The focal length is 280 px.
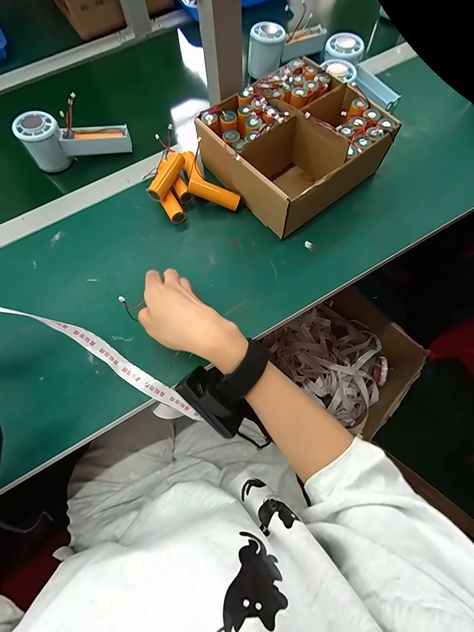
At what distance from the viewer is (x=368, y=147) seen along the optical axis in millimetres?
336

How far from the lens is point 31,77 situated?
52.0 centimetres

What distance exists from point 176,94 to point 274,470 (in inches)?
33.43

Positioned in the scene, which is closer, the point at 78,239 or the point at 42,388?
the point at 42,388

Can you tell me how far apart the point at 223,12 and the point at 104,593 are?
0.554m

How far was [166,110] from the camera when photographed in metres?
0.706

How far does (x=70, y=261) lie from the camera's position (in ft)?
1.274

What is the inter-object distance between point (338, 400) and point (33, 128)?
810mm

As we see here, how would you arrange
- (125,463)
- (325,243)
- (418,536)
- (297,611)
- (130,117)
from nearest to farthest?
(297,611) < (418,536) < (325,243) < (125,463) < (130,117)

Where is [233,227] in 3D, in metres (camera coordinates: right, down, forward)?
(-0.005, -0.126, 0.390)

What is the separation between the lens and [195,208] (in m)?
0.407

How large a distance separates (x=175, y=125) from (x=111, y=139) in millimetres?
402

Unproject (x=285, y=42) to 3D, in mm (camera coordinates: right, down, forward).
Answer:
(82, -464, 467)

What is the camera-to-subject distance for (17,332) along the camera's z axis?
34.1 cm

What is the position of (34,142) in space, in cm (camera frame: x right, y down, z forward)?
(-29.0, -24.9, 39.4)

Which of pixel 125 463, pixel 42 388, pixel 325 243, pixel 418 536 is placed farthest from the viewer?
pixel 125 463

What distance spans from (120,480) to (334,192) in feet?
1.702

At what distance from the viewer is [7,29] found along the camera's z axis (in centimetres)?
58.9

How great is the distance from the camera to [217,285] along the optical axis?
1.173 feet

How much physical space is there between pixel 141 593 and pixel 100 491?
274 mm

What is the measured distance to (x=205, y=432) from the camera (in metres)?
0.470

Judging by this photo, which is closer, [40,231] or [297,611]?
[297,611]

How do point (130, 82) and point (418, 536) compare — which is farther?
point (130, 82)
